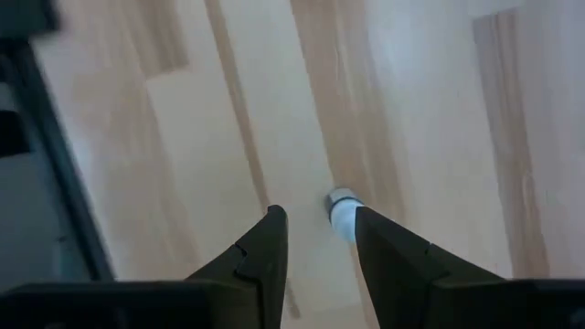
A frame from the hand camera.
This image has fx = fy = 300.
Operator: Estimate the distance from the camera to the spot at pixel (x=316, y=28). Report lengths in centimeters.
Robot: 15.9 cm
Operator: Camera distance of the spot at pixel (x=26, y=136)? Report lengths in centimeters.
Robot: 17.2 cm
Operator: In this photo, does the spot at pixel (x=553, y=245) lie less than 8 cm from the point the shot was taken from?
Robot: no
